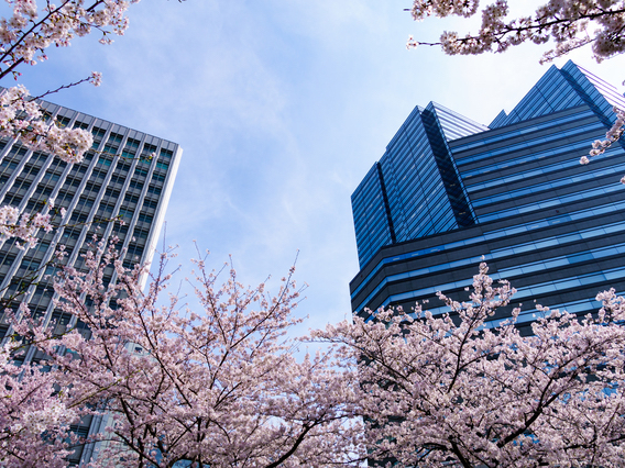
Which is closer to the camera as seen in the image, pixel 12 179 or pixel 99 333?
pixel 99 333

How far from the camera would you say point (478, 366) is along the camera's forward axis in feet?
40.7

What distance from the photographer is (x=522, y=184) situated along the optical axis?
5972cm

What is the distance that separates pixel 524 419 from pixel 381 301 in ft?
138

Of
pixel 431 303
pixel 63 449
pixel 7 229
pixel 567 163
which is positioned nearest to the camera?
pixel 7 229

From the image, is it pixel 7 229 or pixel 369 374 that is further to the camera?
pixel 369 374

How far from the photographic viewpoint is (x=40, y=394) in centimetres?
1198

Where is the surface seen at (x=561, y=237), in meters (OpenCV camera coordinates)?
(35.46, 0.56, 49.40)

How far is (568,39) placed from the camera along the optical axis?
531 centimetres

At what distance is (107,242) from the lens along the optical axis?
46595 mm

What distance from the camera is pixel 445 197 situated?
76179mm

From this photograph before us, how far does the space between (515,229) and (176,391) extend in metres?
55.4

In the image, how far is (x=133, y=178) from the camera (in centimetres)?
5756

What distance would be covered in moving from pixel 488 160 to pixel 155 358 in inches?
2751

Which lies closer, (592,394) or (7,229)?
(7,229)

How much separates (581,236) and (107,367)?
58.6 m

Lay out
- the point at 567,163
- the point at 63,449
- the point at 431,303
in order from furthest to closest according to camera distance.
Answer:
the point at 567,163 > the point at 431,303 > the point at 63,449

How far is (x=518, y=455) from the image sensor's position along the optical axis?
8.87 m

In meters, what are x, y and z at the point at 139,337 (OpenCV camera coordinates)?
(-5.56, 3.33, 10.60)

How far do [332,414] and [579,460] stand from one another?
707 centimetres

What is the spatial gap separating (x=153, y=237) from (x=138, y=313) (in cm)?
4648

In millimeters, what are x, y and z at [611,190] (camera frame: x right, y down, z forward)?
(44424, -6472, 51869)

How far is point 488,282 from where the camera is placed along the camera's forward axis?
35.6ft
